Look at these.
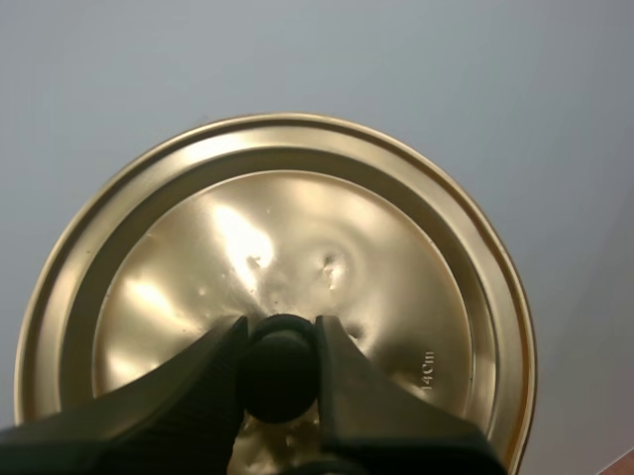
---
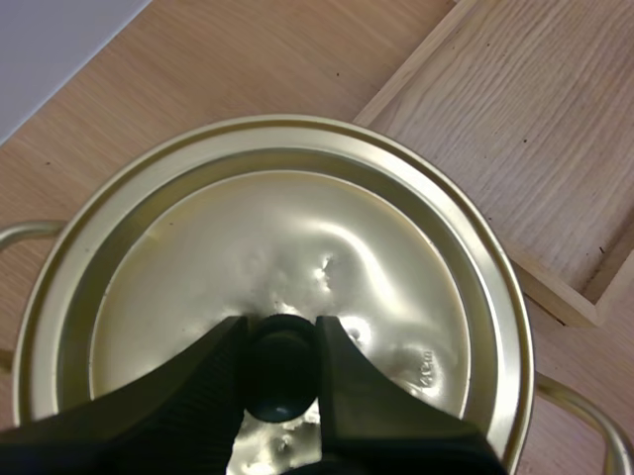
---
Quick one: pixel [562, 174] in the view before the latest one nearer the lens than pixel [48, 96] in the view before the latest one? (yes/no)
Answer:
No
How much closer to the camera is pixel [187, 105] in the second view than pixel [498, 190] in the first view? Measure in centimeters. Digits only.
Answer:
11.9
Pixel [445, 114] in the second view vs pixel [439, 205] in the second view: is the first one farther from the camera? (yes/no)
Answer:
Yes
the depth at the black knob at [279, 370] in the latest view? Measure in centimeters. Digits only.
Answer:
11.7
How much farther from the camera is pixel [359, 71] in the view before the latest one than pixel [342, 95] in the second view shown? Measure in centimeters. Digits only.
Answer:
8.4
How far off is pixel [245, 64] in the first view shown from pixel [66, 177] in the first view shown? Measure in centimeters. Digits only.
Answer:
17.3
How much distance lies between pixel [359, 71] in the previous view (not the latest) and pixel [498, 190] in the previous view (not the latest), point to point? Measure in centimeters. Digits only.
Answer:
16.0
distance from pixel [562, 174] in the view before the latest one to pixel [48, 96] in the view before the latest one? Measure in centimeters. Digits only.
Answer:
44.1
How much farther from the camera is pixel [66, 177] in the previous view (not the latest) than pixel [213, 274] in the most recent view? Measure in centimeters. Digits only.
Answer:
17.2
